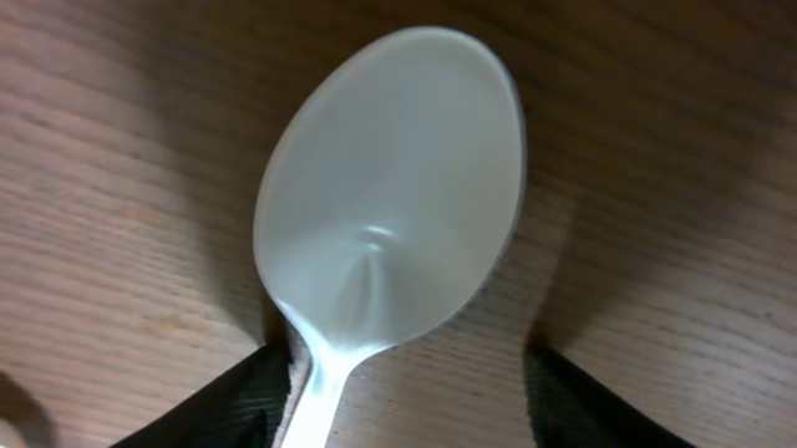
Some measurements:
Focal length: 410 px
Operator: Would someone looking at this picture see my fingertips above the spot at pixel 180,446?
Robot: yes
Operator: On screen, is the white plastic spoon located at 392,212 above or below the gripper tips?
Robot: above
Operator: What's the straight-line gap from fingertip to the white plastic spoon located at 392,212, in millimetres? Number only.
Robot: 44
